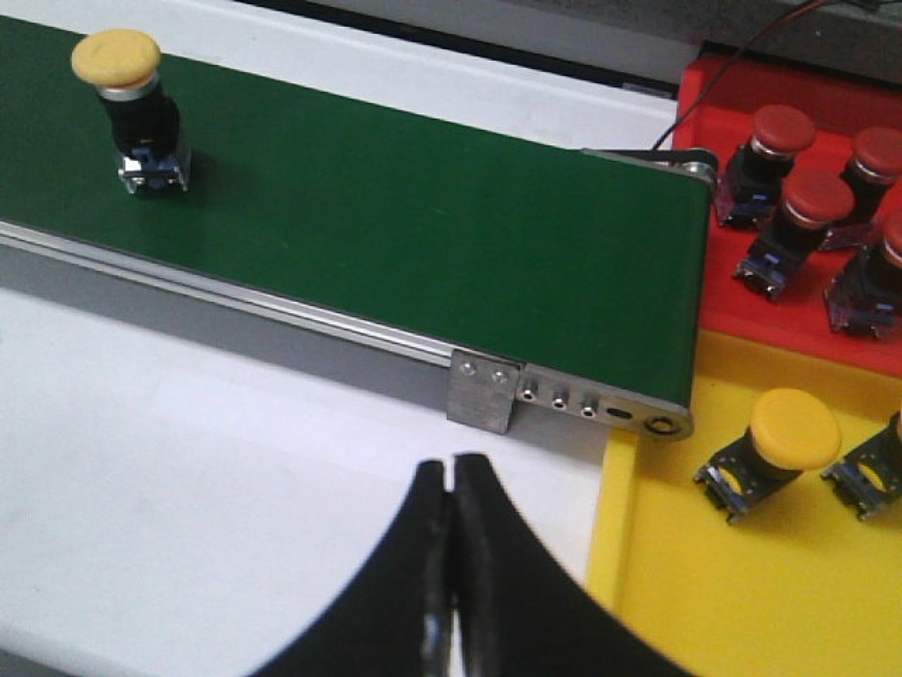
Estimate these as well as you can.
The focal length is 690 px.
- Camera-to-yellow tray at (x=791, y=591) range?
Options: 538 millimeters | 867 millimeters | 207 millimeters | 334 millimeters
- 334 millimeters
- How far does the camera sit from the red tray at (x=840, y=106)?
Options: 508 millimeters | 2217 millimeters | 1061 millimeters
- 508 millimeters
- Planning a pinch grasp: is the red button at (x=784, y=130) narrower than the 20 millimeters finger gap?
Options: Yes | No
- No
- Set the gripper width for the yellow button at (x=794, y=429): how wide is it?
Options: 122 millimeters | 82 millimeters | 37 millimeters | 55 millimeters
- 37 millimeters
